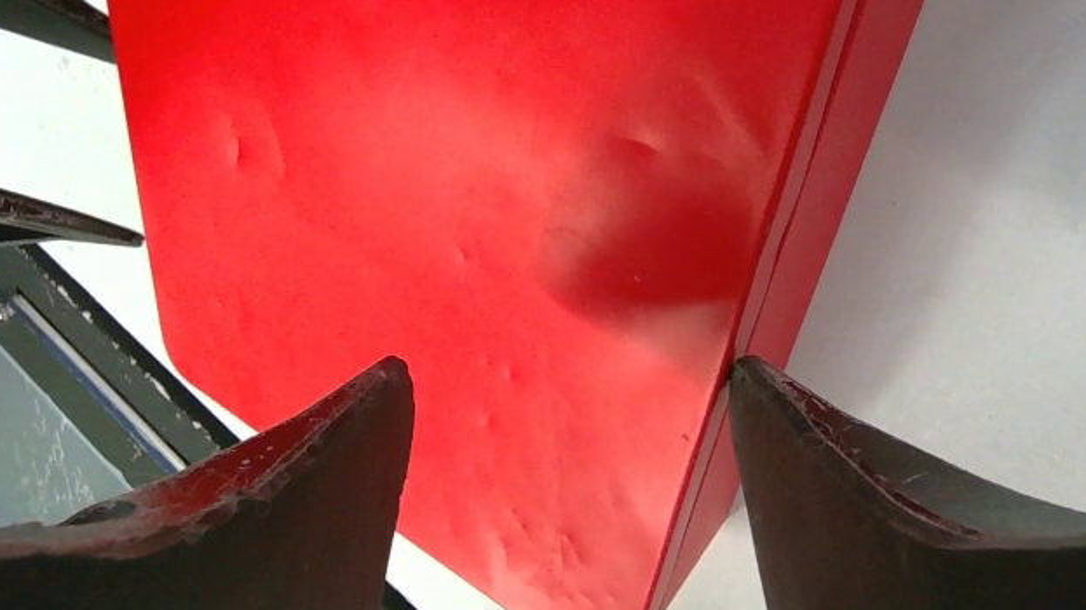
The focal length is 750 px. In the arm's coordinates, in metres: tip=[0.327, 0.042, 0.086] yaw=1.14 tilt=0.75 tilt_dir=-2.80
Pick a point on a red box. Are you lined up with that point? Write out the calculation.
Red box: at (506, 79)
Going straight down, the gripper lands at: (607, 342)
Gap right in the image ≈ -0.022 m
Gap up in the image ≈ 0.054 m
Image right, in the arm's axes = (cos(yaw), sin(yaw)) = (cos(1.14), sin(1.14)) = (0.418, 0.909)
Image up, in the arm's axes = (-sin(yaw), cos(yaw)) = (-0.909, 0.418)
Move = gap right * image right + gap up * image up = -0.022 * (0.418, 0.909) + 0.054 * (-0.909, 0.418) = (-0.058, 0.003) m
Target = tip + move = (0.327, 0.042) + (-0.058, 0.003) = (0.269, 0.045) m
Length of the move = sqrt((-0.058)^2 + 0.003^2) = 0.058 m
Lined up (within 0.02 m)? 0.058 >= 0.02, so no
